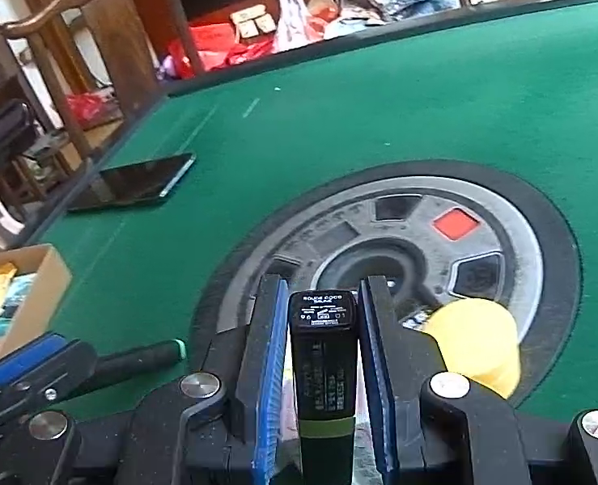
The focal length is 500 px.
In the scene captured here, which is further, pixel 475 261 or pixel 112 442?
pixel 475 261

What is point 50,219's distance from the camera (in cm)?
52.8

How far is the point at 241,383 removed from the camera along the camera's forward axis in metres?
0.084

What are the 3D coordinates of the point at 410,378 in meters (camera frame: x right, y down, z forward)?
(0.019, 0.024, 0.082)

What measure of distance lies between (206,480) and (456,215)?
257mm

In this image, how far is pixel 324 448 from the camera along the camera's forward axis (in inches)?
4.91

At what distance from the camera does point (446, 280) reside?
26.1cm

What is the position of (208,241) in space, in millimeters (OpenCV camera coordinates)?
(-70, 0, 384)

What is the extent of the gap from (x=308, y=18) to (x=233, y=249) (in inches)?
68.35

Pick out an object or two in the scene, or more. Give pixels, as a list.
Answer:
- gold band [328,428]

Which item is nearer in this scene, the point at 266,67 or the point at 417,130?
the point at 417,130

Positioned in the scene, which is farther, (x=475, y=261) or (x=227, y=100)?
(x=227, y=100)

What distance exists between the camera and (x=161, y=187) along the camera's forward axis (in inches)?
18.47

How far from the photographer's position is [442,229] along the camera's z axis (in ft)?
0.953

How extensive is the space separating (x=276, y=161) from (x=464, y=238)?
211mm

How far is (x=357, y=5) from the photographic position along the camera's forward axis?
5.928 feet

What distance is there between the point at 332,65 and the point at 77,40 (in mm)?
2663

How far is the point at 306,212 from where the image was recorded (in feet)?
1.186
